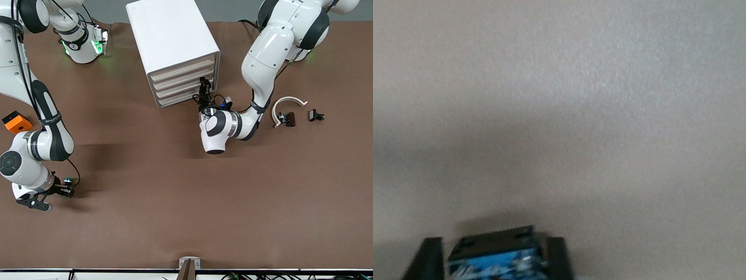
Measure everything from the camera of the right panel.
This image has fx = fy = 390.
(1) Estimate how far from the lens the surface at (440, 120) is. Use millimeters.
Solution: 158 mm
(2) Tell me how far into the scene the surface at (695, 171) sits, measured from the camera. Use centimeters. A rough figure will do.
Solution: 17 cm
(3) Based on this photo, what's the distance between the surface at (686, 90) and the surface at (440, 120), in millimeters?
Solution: 102 mm
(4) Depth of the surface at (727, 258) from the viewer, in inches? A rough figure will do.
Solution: 7 in
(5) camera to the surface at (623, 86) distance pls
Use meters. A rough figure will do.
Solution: 0.16 m
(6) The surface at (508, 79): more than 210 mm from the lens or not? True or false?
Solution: False
